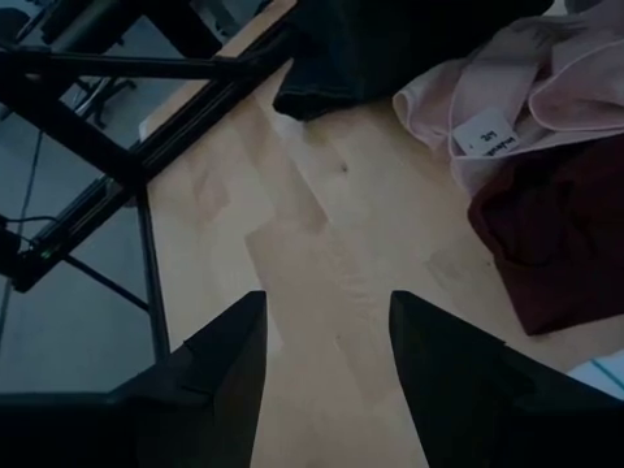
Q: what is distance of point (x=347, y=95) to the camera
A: Point (x=347, y=95) sits about 42.7 cm away.
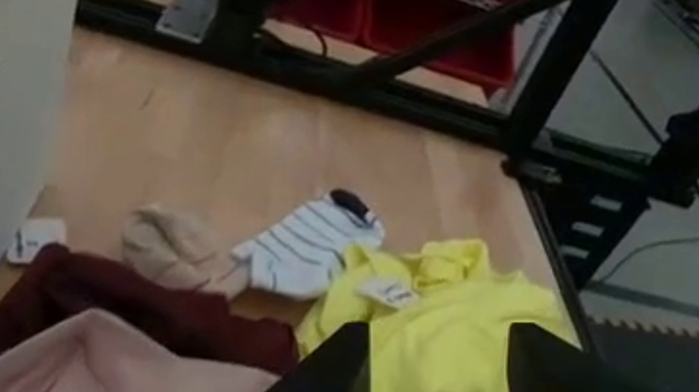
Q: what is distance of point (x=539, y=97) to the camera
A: Point (x=539, y=97) sits about 75.3 cm away.
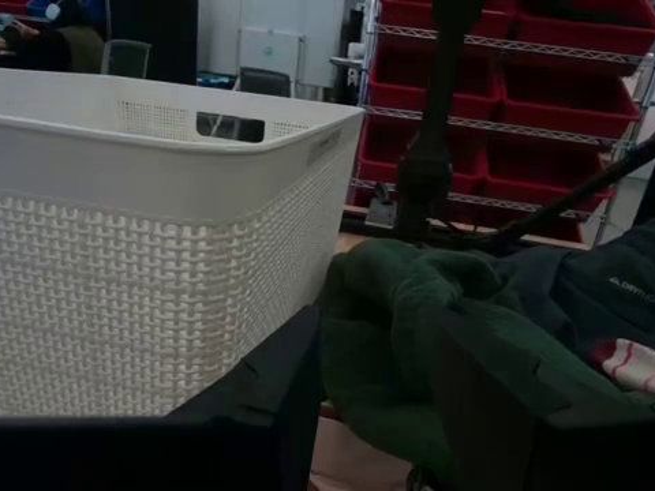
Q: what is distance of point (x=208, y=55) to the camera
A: Point (x=208, y=55) sits about 399.6 cm away.
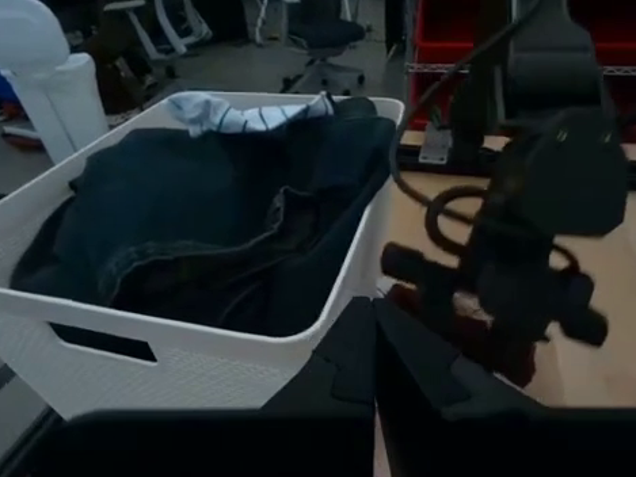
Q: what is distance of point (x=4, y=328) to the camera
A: Point (x=4, y=328) sits about 30.8 cm away.
